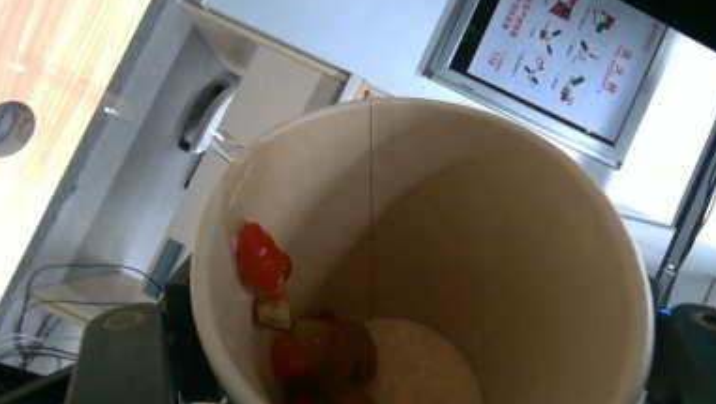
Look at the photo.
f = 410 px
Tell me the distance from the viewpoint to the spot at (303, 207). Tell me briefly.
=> 0.4 feet, roughly.
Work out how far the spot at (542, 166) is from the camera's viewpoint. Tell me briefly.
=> Roughly 0.3 feet.
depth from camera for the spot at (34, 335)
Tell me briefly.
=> That's 4.9 feet.
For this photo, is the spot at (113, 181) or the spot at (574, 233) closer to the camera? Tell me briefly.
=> The spot at (574, 233), by the look of it.
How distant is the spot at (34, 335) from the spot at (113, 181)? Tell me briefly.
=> Estimated: 2.1 feet.
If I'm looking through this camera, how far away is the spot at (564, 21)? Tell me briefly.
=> About 4.9 feet.
